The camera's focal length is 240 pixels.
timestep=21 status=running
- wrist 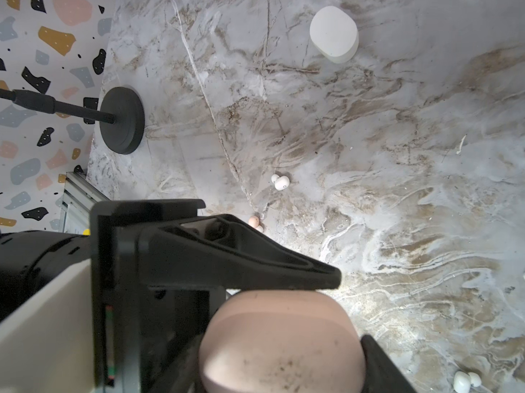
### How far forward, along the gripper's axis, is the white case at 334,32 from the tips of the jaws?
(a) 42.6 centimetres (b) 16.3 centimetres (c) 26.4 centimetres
(c) 26.4 centimetres

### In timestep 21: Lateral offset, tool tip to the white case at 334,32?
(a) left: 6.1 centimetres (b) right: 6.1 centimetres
(b) right: 6.1 centimetres

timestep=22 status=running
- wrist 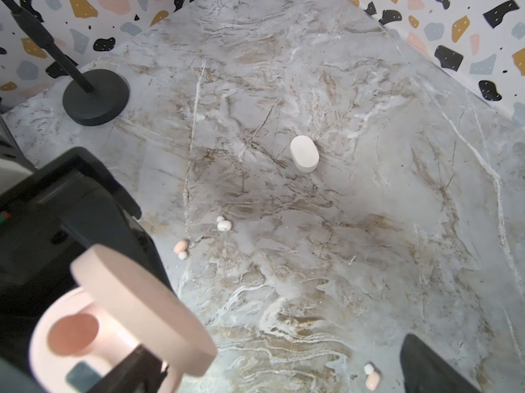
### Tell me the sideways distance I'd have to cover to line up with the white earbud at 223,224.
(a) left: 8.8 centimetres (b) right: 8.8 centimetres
(a) left: 8.8 centimetres

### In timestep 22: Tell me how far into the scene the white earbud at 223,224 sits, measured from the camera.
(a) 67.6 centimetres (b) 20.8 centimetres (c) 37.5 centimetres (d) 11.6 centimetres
(c) 37.5 centimetres

